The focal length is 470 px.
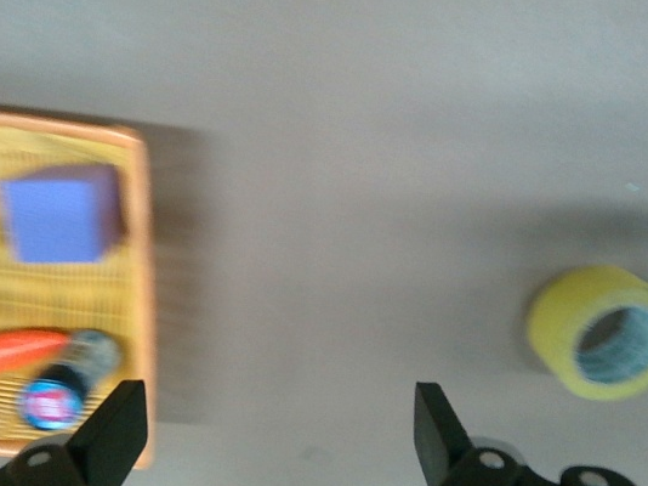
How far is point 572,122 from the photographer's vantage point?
0.384m

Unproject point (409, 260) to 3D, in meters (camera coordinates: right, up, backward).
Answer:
(0.075, -0.015, -0.418)

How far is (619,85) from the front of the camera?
14.81 inches

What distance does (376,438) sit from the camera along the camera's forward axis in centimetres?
48.3

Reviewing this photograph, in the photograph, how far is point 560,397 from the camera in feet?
1.569

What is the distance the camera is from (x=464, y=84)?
369mm

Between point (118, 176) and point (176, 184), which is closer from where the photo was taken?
point (118, 176)

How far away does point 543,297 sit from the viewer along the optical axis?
43.2cm

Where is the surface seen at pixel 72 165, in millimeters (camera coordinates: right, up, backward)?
(-194, 59, -353)

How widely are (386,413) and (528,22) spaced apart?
1.210ft

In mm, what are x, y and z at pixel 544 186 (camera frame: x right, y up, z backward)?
(186, 48, -402)

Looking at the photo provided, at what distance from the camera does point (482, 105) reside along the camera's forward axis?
37.5 cm

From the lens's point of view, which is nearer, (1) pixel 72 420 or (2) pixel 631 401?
(1) pixel 72 420

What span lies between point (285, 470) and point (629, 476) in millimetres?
370

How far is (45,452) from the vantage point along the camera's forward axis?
4.17 inches

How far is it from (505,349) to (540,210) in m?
0.138

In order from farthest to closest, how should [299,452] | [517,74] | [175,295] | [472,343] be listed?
[299,452] > [472,343] > [175,295] > [517,74]

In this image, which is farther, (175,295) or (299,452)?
(299,452)

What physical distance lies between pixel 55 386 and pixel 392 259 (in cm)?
28.4

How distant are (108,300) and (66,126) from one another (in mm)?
164

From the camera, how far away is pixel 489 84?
37.0cm

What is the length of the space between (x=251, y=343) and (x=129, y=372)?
11.2 centimetres

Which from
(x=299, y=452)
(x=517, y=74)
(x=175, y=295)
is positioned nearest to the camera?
(x=517, y=74)
